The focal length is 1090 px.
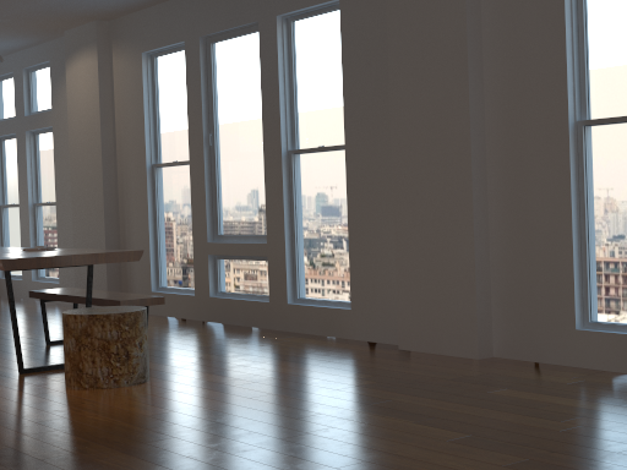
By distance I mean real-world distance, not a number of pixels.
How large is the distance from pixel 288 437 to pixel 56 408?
1.43 m

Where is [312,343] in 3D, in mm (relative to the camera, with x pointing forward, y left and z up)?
(7339, 4, -731)

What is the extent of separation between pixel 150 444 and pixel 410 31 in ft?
10.9

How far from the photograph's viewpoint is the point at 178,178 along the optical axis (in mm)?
9360

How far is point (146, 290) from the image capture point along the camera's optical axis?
9755mm

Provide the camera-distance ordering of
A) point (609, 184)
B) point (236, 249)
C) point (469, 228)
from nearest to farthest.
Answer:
point (609, 184) → point (469, 228) → point (236, 249)

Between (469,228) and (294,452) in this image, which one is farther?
(469,228)

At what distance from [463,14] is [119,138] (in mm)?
4600

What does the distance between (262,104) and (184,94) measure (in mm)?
1353

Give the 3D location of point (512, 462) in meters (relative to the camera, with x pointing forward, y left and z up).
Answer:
(3.90, -0.71, -0.81)

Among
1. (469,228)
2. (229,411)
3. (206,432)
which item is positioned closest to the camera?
(206,432)

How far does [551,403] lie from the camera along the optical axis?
495 centimetres

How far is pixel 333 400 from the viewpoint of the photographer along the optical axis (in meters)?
5.22

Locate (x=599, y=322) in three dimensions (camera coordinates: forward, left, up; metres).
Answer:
(5.89, -1.55, -0.47)

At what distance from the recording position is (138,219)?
32.1 feet

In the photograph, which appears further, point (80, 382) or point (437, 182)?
point (437, 182)

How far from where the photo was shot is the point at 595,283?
589 centimetres

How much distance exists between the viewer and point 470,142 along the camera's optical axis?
630 cm

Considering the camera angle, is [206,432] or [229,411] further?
[229,411]

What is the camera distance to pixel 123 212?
32.9ft

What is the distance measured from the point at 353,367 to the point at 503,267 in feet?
3.45

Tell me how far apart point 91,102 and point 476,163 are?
4.96 metres

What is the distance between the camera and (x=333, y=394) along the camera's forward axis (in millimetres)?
5379
